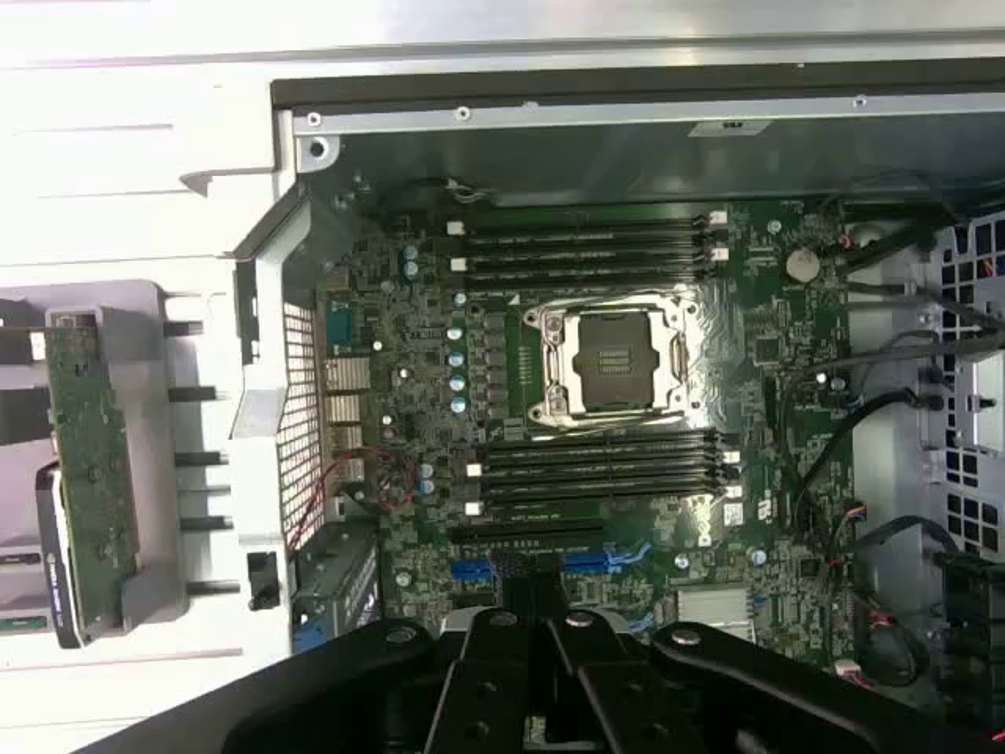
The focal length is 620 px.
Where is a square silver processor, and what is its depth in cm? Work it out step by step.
Position in the image: (613, 352)
Opposite edges: (543, 365), (686, 356)
Apparent size = √((686 − 543)² + (365 − 356)²) = 143 px
True size ≈ 8.3 cm
Depth = focal length × true size ÷ apparent size = 620 × 8.3 ÷ 143 = 36.0 cm
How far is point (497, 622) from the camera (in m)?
0.107
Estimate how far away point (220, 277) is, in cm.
22.2
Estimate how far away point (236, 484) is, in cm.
20.8
